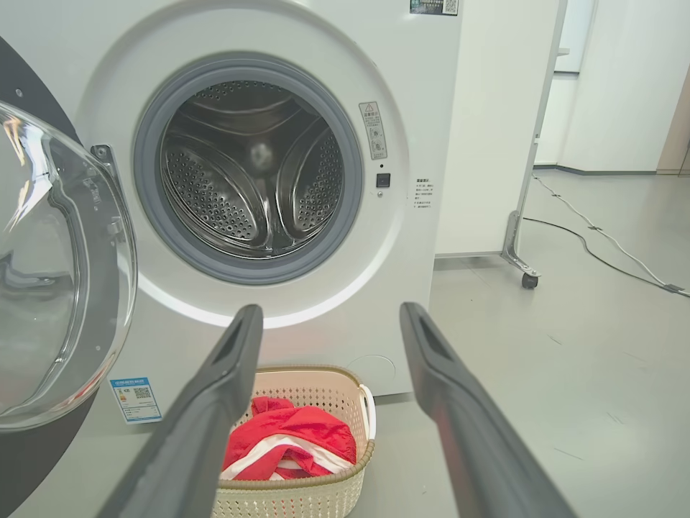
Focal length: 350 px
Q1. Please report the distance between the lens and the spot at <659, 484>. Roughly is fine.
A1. It's 22 in away.

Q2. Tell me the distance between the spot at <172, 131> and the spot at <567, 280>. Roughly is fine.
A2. Close to 49 in.

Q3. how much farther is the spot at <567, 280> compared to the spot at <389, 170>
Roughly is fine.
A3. By about 28 in.

